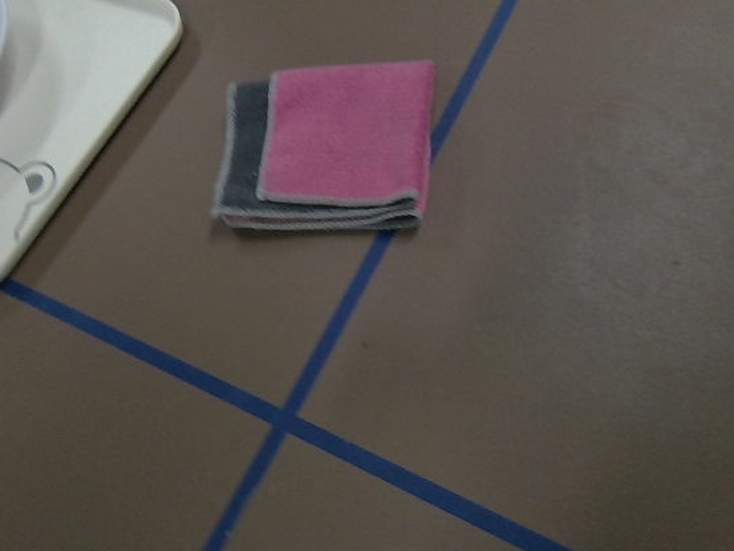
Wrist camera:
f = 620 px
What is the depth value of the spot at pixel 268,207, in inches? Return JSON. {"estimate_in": 15.0}
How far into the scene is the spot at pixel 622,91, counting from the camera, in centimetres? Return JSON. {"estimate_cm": 38.1}
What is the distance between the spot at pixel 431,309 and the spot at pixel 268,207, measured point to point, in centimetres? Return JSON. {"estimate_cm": 11.9}
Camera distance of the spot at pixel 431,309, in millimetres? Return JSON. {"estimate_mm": 349}
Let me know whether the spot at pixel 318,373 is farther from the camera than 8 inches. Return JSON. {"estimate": true}
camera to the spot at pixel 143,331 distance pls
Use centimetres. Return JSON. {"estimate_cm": 37.5}
